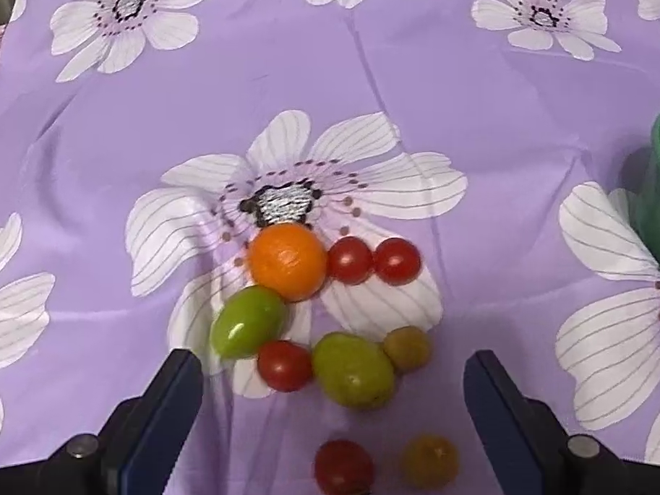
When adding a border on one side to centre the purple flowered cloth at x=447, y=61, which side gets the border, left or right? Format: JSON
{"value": "right"}
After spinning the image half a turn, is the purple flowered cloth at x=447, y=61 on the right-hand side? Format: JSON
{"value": "no"}
